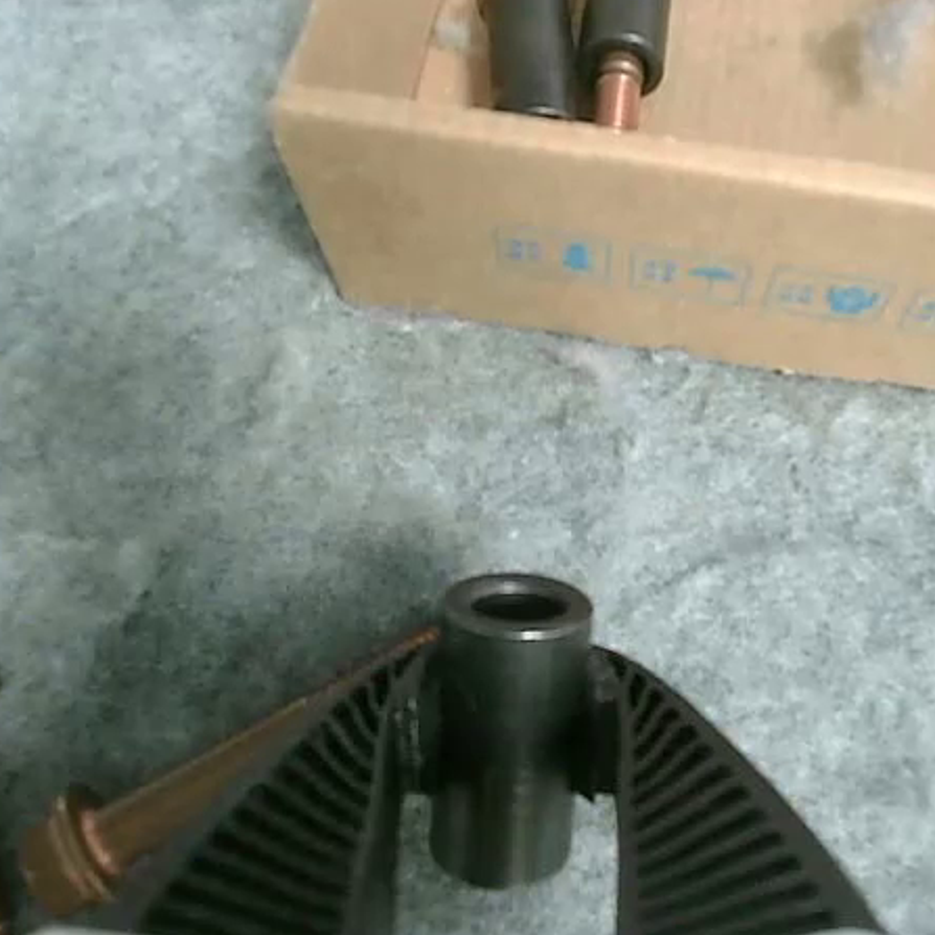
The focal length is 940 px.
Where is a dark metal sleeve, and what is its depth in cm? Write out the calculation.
Position in the image: (511, 659)
Edge pixels: (496, 884), (514, 575)
Size in pixels = √((514 − 496)² + (884 − 575)²) = 310 px
True size ≈ 3.9 cm
Distance from the camera = focal length × true size ÷ size in pixels = 940 × 3.9 ÷ 310 = 11.8 cm
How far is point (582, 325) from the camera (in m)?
0.172
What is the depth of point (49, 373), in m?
0.177
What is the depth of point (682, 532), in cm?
16.4
